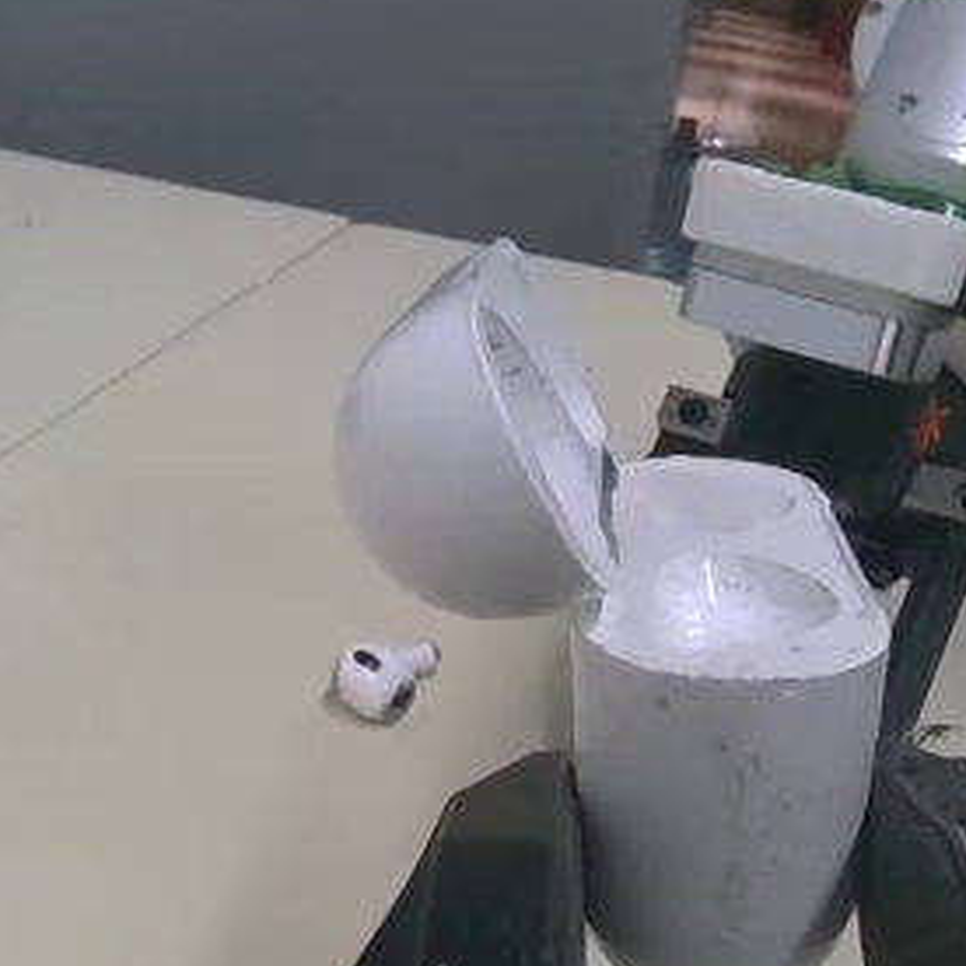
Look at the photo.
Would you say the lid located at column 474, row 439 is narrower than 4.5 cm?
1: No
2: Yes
2

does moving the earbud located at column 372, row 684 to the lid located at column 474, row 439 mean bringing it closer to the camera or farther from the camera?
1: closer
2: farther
1

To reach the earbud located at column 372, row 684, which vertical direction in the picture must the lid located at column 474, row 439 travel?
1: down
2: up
1

